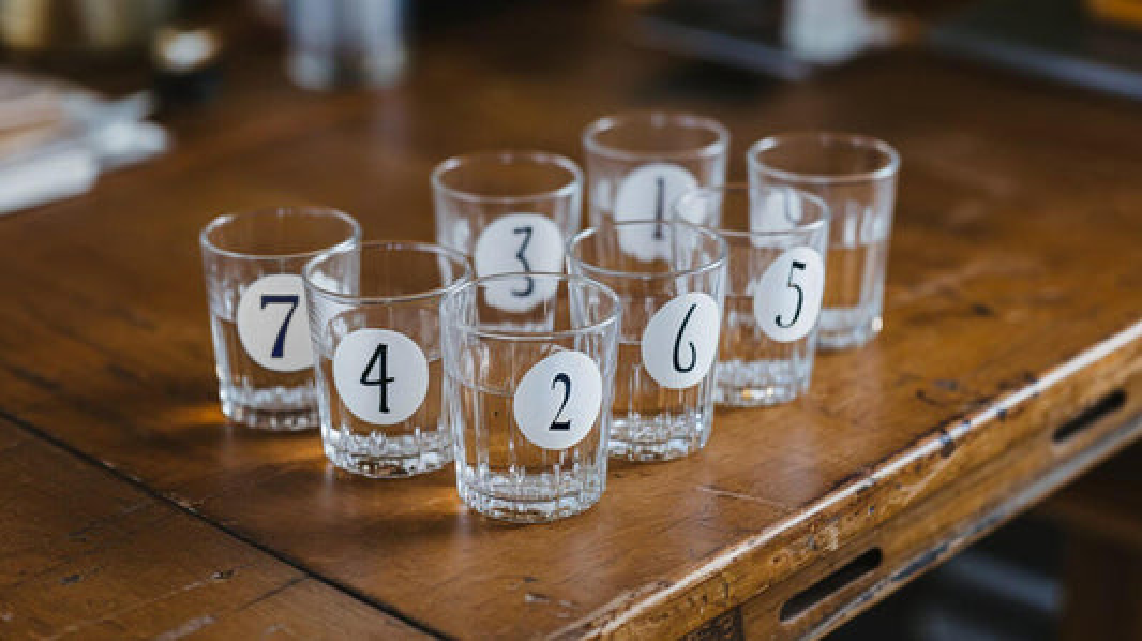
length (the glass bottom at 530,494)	5.6cm
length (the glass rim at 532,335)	6.9cm
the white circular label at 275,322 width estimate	4.0cm
